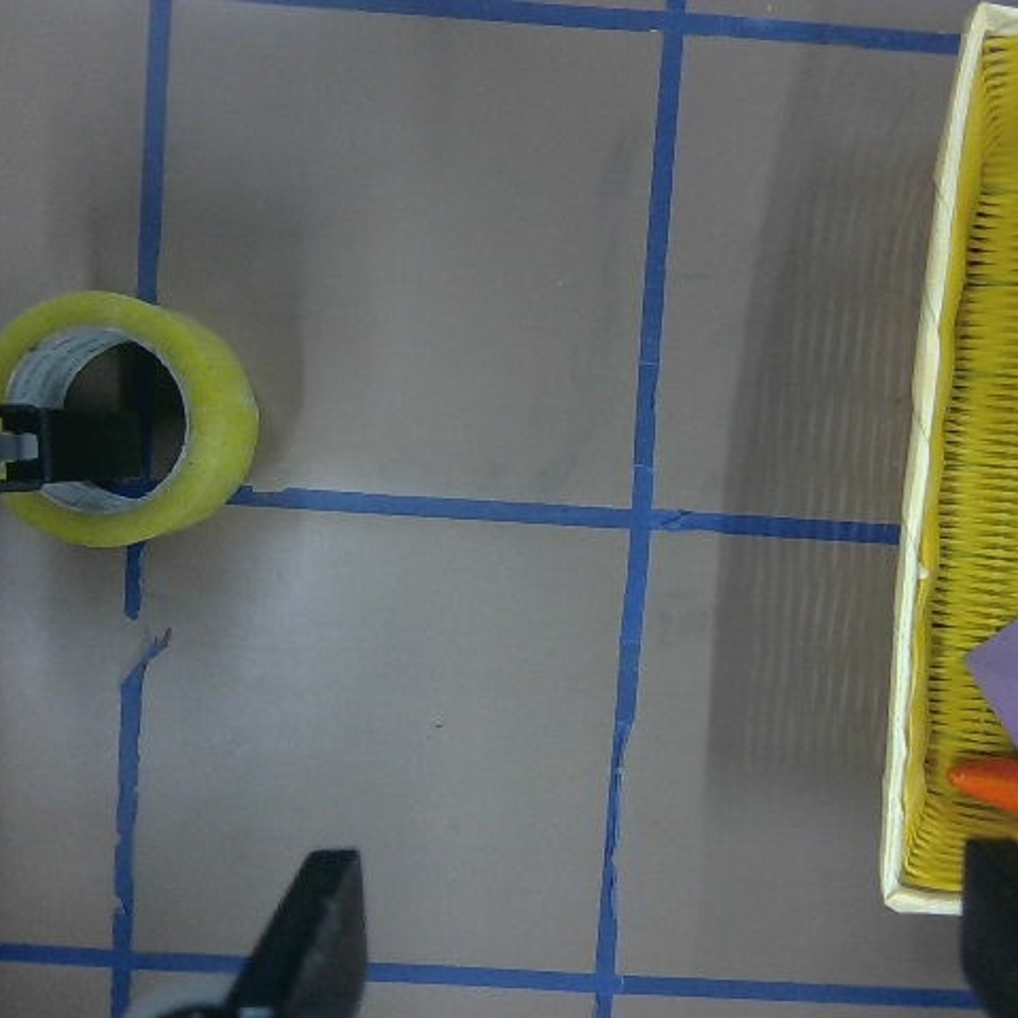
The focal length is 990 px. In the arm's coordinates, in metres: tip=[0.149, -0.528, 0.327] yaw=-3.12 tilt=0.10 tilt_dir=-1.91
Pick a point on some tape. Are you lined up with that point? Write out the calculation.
Tape: pixel (49, 344)
Going straight down, the gripper lands at: (591, 625)
Offset right in the picture ~ -0.232 m
Offset up in the picture ~ 0.134 m
Picture right, in the arm's axes = (cos(yaw), sin(yaw)) = (cos(-3.12), sin(-3.12)) = (-1.000, -0.022)
Picture up, in the arm's axes = (-sin(yaw), cos(yaw)) = (0.022, -1.000)
Move = offset right * picture right + offset up * picture up = -0.232 * (-1.000, -0.022) + 0.134 * (0.022, -1.000) = (0.235, -0.129) m
Target = tip + move = (0.149, -0.528) + (0.235, -0.129) = (0.384, -0.657) m
Length of the move = sqrt(0.235**2 + (-0.129)**2) = 0.268 m
Lined up (within 0.02 m)? 0.268 >= 0.02, so no
